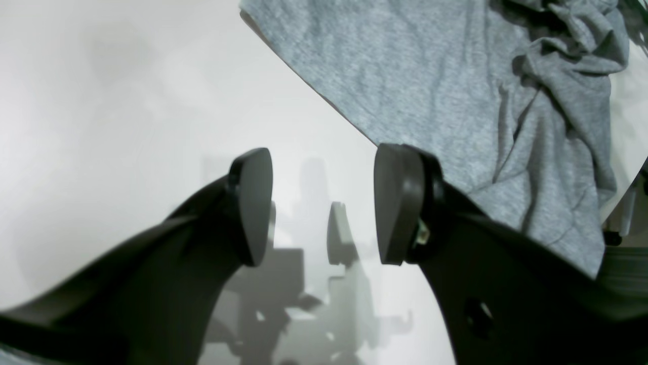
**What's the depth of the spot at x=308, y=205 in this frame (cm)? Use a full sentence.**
The spot at x=308, y=205 is at a depth of 23.1 centimeters.

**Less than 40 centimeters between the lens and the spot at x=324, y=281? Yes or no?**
Yes.

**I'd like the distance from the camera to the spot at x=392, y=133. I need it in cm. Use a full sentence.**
The spot at x=392, y=133 is at a depth of 24.1 centimeters.

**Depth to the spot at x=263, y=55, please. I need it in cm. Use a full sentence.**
Relative to the camera, the spot at x=263, y=55 sits at a depth of 23.4 centimeters.

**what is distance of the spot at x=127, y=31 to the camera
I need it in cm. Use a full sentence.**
The photo places the spot at x=127, y=31 at a depth of 22.0 centimeters.

